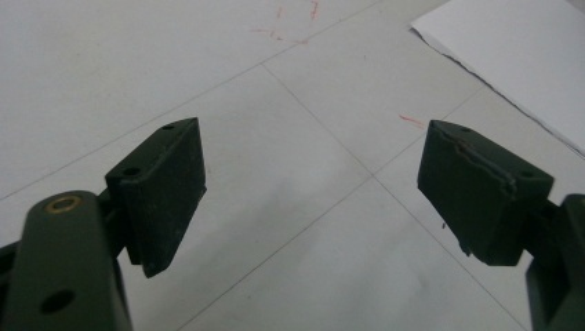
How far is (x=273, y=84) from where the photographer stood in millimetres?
168

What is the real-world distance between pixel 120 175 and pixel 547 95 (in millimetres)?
218

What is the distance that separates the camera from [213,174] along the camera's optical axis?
0.464 feet

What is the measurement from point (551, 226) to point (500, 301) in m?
0.076

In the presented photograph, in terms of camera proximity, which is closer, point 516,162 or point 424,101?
point 516,162

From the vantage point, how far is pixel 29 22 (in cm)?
18.1

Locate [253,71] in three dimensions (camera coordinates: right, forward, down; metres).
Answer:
(-0.023, 0.172, -0.055)

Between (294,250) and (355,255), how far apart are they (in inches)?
1.02

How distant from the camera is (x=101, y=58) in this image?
0.171m

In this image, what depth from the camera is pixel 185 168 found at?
0.093m

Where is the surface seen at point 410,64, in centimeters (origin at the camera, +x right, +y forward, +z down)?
(7.1, 18.1, -6.2)

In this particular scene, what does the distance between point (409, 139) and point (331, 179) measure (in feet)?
0.158

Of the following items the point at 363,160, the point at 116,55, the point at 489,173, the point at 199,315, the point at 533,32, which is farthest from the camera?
the point at 533,32

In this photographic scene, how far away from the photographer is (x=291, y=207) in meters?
0.136

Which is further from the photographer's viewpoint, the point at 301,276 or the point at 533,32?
the point at 533,32

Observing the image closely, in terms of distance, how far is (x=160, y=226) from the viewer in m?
0.078

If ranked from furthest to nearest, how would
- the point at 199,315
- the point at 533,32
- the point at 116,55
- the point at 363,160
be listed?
the point at 533,32 > the point at 116,55 > the point at 363,160 > the point at 199,315

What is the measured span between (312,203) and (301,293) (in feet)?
0.126

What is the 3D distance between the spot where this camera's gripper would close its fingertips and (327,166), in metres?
0.041

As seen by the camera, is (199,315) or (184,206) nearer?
(184,206)

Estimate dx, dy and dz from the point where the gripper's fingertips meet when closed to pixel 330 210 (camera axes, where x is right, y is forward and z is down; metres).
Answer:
(0.012, 0.028, 0.025)

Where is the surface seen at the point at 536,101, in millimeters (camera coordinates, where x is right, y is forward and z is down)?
(139, 169, -37)

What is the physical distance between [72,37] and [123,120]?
0.074 metres

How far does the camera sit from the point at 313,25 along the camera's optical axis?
19.3 centimetres

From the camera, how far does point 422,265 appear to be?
12.6 centimetres

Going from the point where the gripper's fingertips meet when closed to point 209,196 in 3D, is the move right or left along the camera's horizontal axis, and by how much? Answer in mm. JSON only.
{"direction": "left", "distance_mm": 43}

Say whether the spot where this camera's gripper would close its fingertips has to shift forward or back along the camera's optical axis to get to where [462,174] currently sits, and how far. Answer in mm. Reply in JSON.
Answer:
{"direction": "back", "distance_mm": 26}
